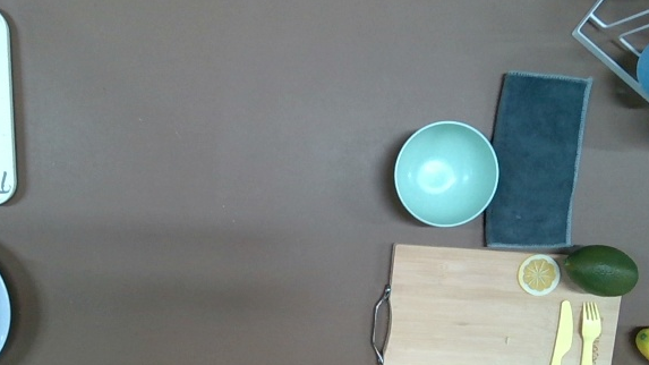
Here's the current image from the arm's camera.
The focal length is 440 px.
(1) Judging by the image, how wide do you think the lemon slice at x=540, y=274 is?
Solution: 0.059 metres
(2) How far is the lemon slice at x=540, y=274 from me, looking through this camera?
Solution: 0.608 metres
